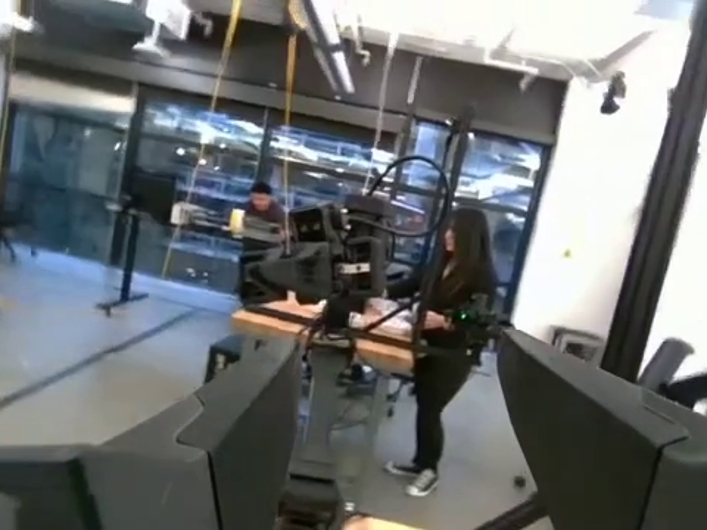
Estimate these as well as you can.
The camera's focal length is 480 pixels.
How far does pixel (536, 221) lie from the point of view of this shot?
Approximately 3.96 metres
How far does pixel (508, 62) lie from the point of view of this shot?
Approximately 3.61 metres
How far does the person at pixel (445, 346) lie from the point of view of this shot?
Approximately 2.09 metres
How far does pixel (578, 36) lie from the point of view of this shot?
Approximately 3.00 metres
How far does pixel (254, 56) lie from the point of view of this shot?
Approximately 3.86 metres
How far does pixel (312, 87) lie from the point of view of this shot?
Approximately 3.87 metres
Give the depth of pixel (255, 100) relative to the camera.
Approximately 3.90 metres
how far between pixel (25, 162) and the person at pixel (445, 346)
Approximately 3.84 metres
